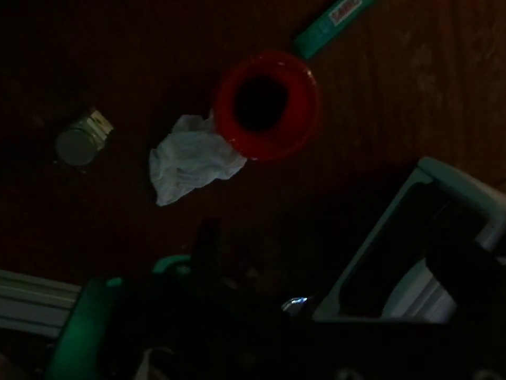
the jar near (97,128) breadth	2in
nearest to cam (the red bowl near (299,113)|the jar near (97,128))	The jar
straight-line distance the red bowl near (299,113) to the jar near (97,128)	11in
